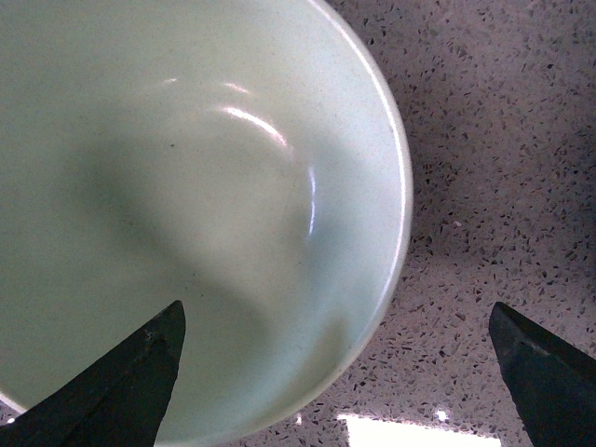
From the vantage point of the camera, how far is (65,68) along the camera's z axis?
0.12 meters

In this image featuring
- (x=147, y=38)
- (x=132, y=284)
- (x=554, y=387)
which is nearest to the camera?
(x=554, y=387)

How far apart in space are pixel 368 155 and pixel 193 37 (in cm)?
7.1

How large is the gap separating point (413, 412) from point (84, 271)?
14.1 cm

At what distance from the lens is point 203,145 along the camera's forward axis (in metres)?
0.15

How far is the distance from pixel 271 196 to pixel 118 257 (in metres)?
0.07

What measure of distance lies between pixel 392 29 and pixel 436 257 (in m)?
0.09

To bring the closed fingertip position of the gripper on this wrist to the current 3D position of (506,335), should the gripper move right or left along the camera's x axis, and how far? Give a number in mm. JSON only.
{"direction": "right", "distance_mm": 45}

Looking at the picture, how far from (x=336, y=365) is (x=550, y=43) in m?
0.15

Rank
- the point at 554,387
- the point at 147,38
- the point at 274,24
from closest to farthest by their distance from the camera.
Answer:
1. the point at 554,387
2. the point at 274,24
3. the point at 147,38

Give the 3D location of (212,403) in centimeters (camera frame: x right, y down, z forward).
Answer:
(-2.5, 5.1, 10.7)

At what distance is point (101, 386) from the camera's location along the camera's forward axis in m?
0.07

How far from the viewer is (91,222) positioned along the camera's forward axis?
14.1 cm

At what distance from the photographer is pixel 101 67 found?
12.4 cm

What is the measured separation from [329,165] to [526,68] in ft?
0.30

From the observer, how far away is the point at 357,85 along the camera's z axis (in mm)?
95

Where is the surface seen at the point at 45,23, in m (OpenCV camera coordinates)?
(-0.071, -0.057, 0.103)

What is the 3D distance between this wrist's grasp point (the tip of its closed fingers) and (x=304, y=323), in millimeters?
28

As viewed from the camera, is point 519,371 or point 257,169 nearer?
point 519,371

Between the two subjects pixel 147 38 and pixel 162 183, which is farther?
pixel 162 183

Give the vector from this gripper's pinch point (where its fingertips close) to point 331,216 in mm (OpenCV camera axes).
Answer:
(4, -27, 35)

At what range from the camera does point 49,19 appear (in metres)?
0.10

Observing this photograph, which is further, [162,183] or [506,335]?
[162,183]

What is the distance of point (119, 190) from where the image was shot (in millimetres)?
148

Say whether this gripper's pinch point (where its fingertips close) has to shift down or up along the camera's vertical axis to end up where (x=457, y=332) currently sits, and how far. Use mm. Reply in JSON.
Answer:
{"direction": "down", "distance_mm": 21}

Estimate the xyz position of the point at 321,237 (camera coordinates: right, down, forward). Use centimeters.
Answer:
(0.9, 0.3, 14.2)

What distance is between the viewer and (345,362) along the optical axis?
0.10m
